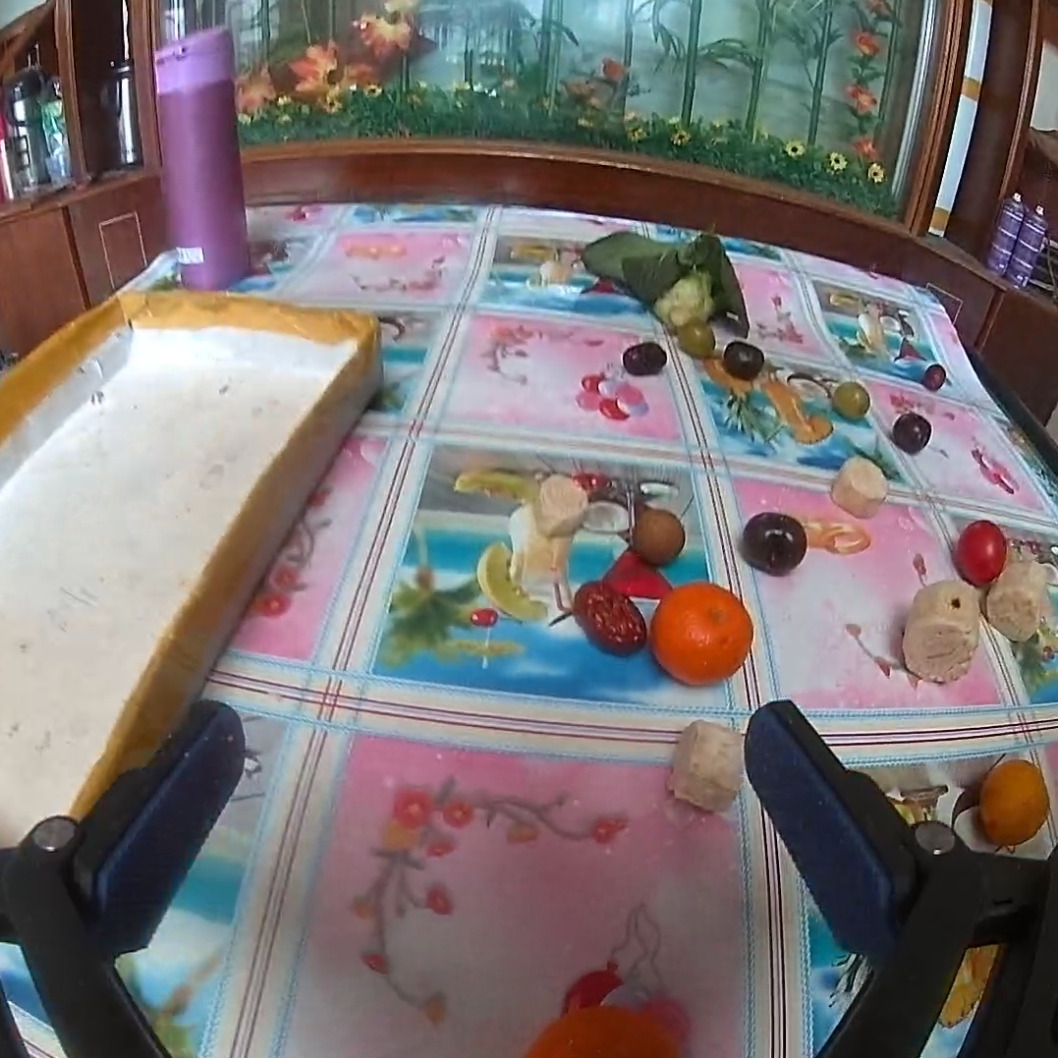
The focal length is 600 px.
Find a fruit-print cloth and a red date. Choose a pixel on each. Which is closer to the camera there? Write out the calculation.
Fruit-print cloth: at (522, 837), depth: about 15.9 cm
Red date: at (607, 616), depth: about 20.3 cm
Compare the depths: 15.9 < 20.3
Closer to the camera: fruit-print cloth
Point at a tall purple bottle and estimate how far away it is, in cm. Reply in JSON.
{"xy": [200, 159], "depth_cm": 35.8}
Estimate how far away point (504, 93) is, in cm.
104.5
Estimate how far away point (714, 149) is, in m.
1.056
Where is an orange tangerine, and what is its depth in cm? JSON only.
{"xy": [700, 633], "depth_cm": 18.5}
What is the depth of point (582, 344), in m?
0.372
